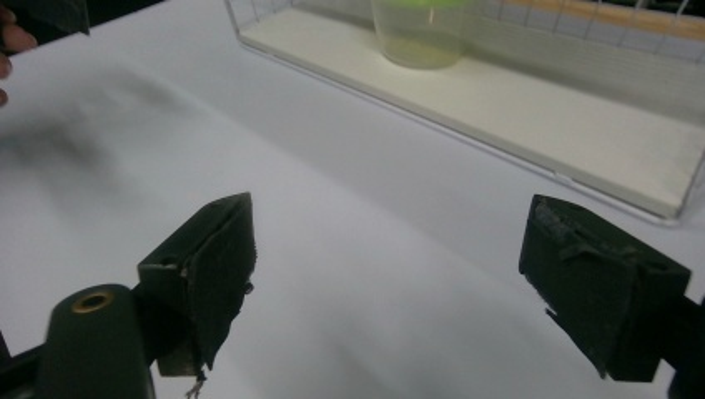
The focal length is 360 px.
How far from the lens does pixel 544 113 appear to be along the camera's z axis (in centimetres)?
24.2

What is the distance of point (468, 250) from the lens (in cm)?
19.6

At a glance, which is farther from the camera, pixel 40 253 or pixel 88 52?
pixel 88 52

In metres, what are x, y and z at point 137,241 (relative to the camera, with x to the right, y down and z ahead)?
(-0.132, 0.026, 0.220)

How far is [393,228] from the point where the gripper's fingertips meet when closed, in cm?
9.9

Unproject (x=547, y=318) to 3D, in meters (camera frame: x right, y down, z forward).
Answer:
(0.091, 0.056, 0.168)

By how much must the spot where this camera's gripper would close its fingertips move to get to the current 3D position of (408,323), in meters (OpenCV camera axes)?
(0.018, 0.053, 0.060)

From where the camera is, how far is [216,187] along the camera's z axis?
0.809 feet

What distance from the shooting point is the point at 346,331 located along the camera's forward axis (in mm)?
173

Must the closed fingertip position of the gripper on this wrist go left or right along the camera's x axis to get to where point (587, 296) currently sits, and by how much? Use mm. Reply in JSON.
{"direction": "right", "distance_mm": 37}

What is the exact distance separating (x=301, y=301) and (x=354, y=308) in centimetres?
2.8

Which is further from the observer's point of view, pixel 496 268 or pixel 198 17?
pixel 198 17

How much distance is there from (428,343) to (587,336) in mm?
103

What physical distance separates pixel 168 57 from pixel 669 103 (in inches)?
17.32

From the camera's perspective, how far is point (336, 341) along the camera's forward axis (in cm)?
17.0

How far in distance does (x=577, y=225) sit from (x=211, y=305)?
7.4 cm

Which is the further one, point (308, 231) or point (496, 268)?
point (308, 231)

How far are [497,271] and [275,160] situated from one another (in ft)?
0.54

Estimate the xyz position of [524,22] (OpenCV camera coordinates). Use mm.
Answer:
(159, -163, 330)

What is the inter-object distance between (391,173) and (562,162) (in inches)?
4.03

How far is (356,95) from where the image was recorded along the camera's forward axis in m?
0.30

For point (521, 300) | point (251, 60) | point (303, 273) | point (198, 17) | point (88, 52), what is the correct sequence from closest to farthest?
1. point (521, 300)
2. point (303, 273)
3. point (251, 60)
4. point (88, 52)
5. point (198, 17)

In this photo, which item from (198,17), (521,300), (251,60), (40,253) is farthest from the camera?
(198,17)

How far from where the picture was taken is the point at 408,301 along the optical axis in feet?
0.59

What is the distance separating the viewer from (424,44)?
10.83 inches

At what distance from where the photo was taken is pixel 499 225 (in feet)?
0.67

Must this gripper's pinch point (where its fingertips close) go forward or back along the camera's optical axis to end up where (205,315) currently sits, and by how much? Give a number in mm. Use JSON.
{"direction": "back", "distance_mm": 44}
